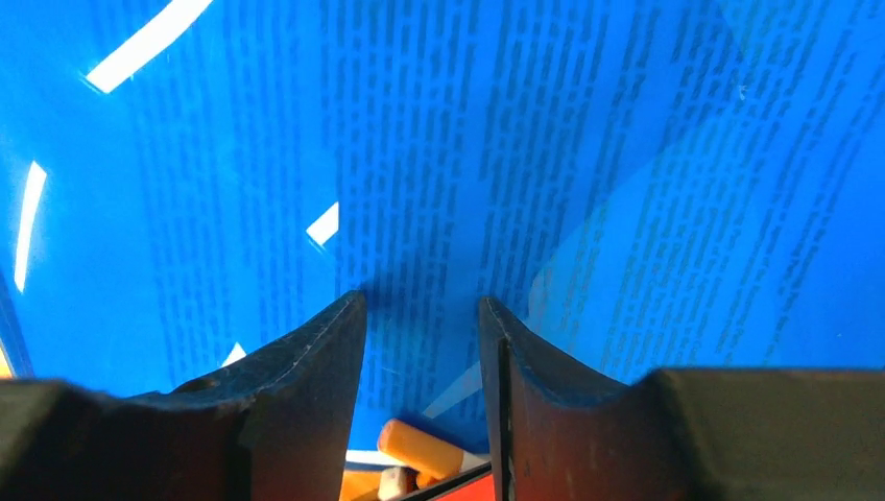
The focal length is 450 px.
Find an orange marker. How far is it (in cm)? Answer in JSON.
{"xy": [431, 456], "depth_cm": 16.2}
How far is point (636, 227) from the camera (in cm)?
14.0
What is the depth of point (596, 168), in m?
0.13
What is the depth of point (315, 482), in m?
0.09
